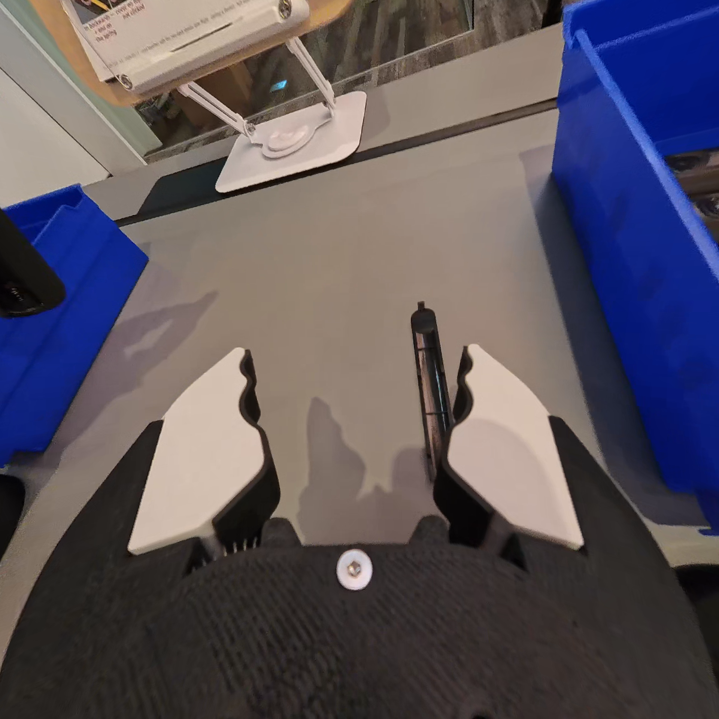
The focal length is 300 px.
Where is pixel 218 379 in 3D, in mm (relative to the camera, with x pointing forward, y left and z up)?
(103, 48, -7)

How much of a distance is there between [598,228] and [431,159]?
20.9 cm

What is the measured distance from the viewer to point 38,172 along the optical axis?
2322mm

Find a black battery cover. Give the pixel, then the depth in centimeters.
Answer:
(430, 389), 21.3 centimeters

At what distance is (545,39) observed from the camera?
36.5 centimetres

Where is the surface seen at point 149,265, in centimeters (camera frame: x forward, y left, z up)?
(41.3, 28.8, 12.8)

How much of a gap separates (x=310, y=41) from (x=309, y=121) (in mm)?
3647

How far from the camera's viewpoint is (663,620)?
0.156 ft

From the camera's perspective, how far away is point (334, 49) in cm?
257.6

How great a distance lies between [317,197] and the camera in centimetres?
36.3

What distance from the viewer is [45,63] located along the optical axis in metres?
2.122

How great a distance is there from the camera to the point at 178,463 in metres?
0.073

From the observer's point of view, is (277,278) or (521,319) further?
(277,278)

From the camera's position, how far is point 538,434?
0.081 metres

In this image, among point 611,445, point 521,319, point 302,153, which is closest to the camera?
point 611,445

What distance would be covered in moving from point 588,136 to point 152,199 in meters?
0.600

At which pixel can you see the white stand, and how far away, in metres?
(295, 155), 0.416 metres

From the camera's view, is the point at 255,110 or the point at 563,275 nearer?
the point at 563,275

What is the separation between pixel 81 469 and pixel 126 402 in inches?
2.66
